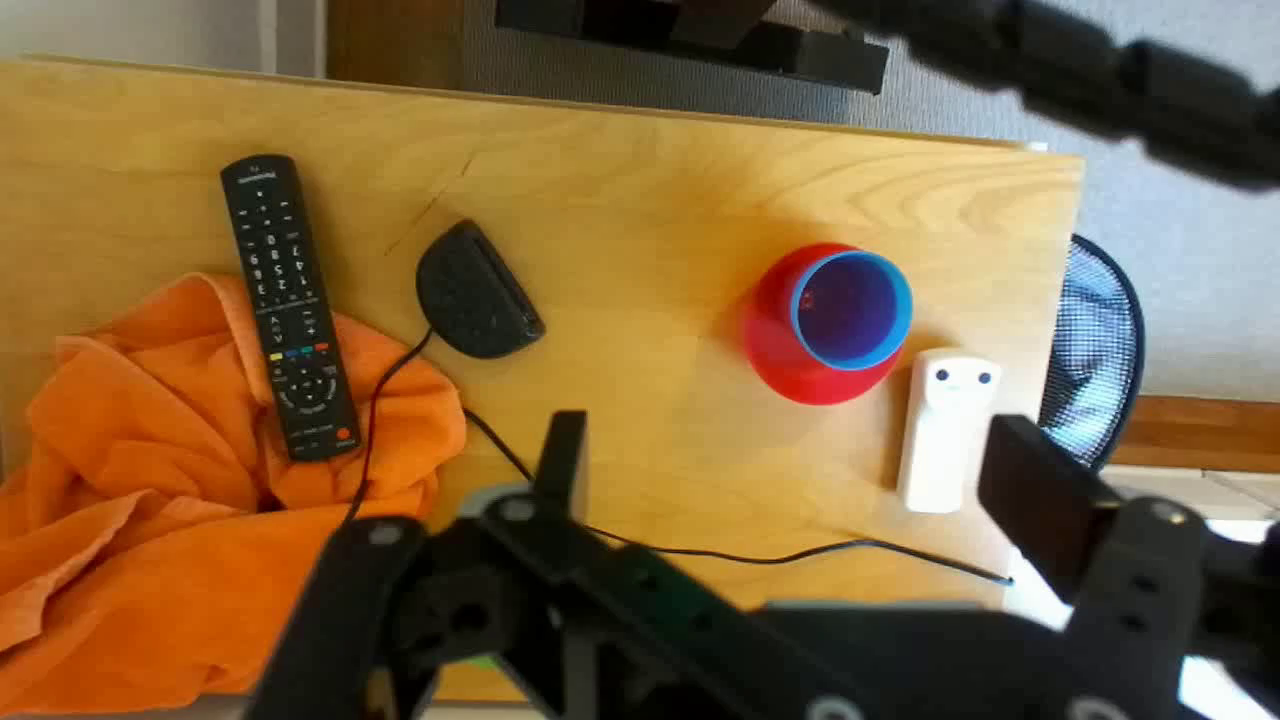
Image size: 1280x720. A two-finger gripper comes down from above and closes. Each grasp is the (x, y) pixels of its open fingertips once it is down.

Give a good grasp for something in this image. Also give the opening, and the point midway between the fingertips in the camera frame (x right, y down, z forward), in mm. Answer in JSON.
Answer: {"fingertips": [[881, 415], [981, 418]], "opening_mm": 83, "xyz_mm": [230, 43, 588]}

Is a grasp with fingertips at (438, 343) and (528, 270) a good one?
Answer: Yes

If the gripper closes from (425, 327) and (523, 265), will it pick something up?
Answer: Yes

